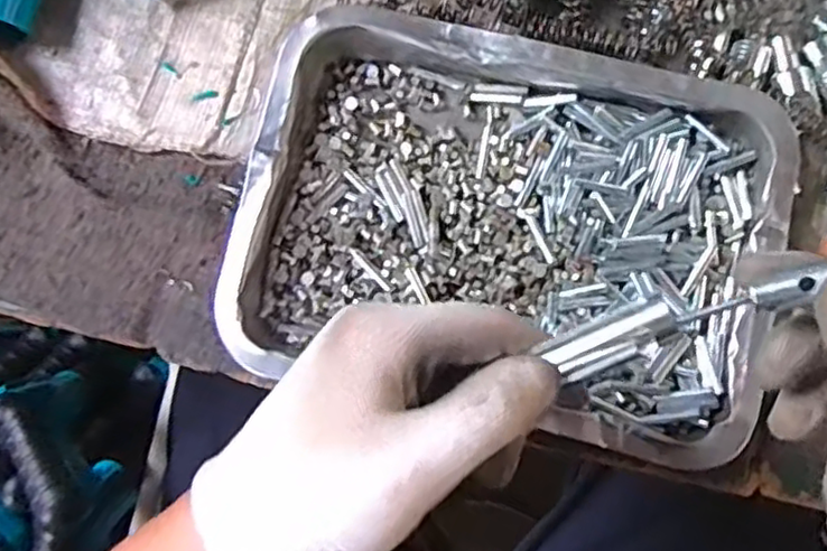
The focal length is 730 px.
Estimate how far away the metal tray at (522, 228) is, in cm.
35.4
